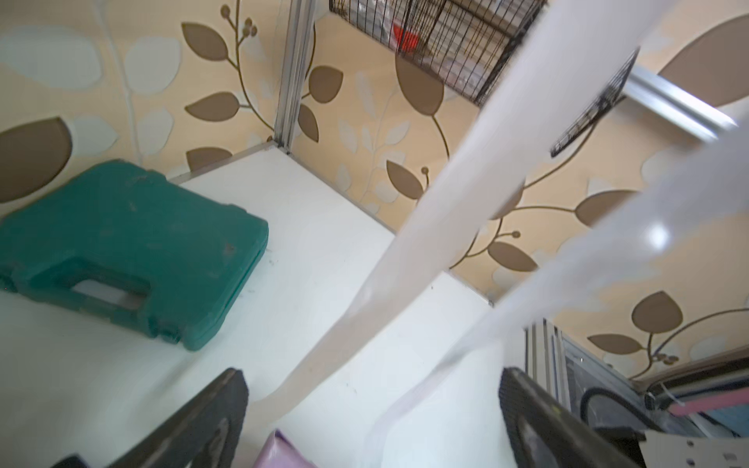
Seen from the wrist camera, the green tool case at column 121, row 251 is offset from the fingertips by 29.5cm left.
The camera is separated from the green tool case at column 121, row 251 by 30.5cm.
